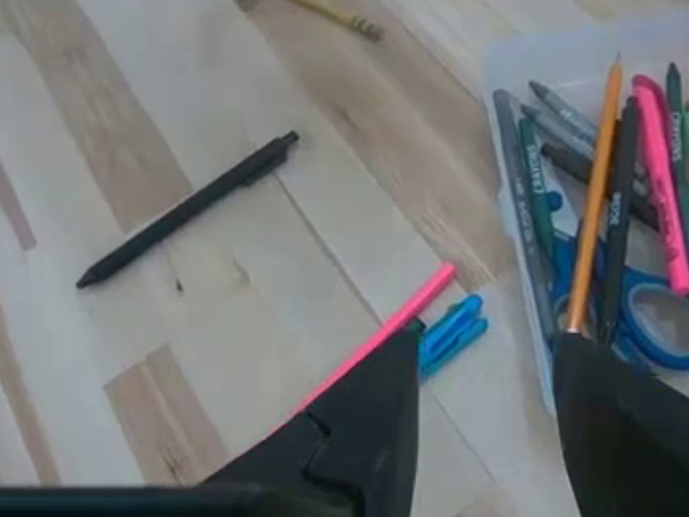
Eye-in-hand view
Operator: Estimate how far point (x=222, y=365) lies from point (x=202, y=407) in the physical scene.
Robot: 0.022 m or so.
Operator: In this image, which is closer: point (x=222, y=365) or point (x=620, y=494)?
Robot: Should be point (x=620, y=494).
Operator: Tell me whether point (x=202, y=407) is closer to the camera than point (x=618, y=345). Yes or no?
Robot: no
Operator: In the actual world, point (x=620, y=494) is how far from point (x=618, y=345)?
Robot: Somewhere around 0.230 m.
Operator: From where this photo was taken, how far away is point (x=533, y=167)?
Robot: Roughly 0.329 m from the viewpoint.
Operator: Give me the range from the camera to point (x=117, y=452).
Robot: Around 0.326 m.
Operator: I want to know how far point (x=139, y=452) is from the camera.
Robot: Estimated at 0.324 m.
